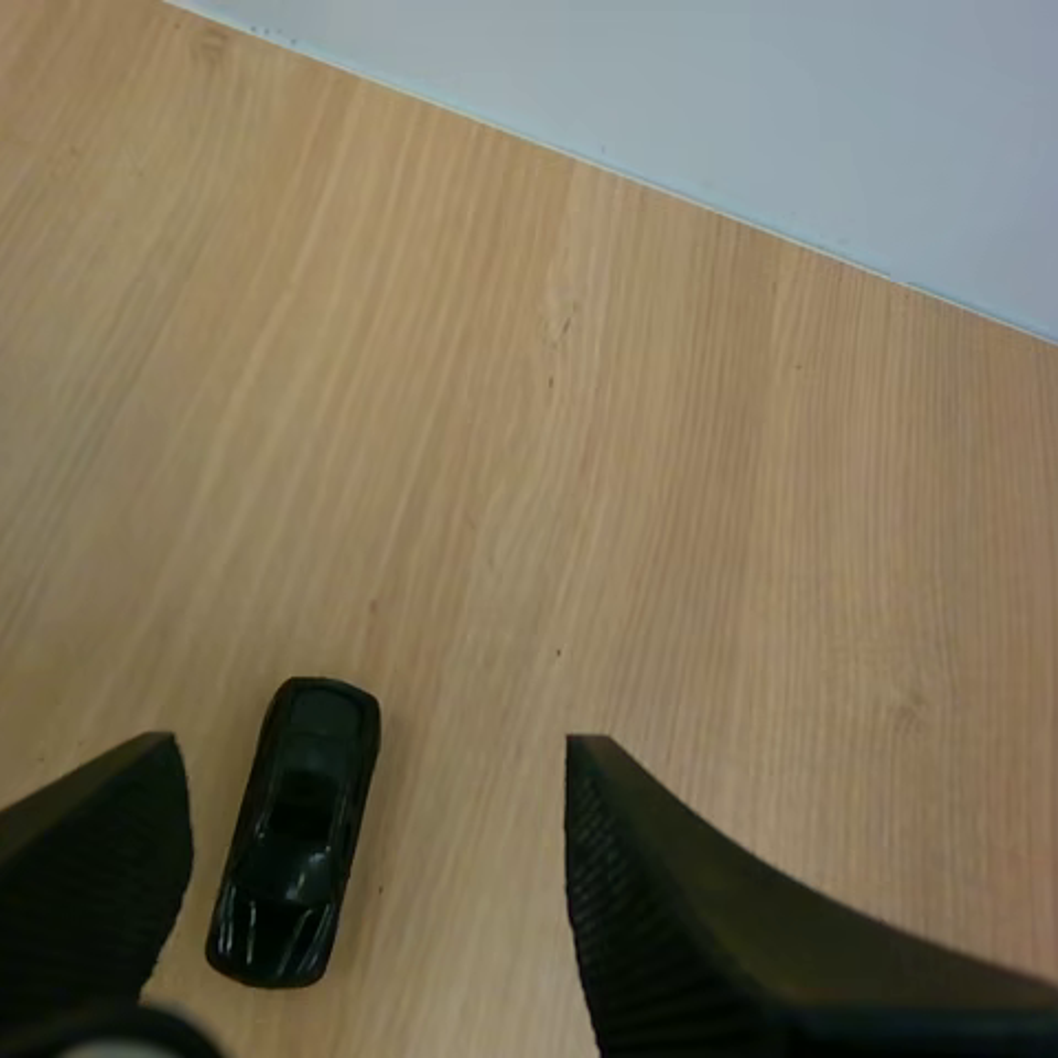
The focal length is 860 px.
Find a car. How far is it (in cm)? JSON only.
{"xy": [318, 748], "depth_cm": 19.3}
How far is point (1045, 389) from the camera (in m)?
0.32
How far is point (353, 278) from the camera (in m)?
0.27
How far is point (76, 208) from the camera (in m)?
0.25
